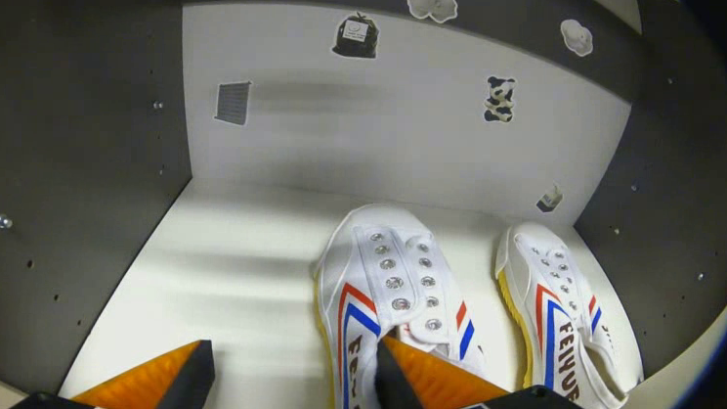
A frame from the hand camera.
Query: Please report the distance between the lens and the spot at pixel (507, 324). In millimeters, please. Digits only.
Result: 224
Query: So is the spot at pixel (106, 114) further from the camera than 60 millimetres, would you say? Write 1 for yes and 0 for no.
Result: 1
Query: does the spot at pixel (140, 125) exceed 400 millimetres in distance from the camera
Write 1 for yes and 0 for no.
Result: 0
Query: Distance from the spot at pixel (413, 357) to the spot at pixel (425, 192) (millimeters)? Digits only.
Result: 239
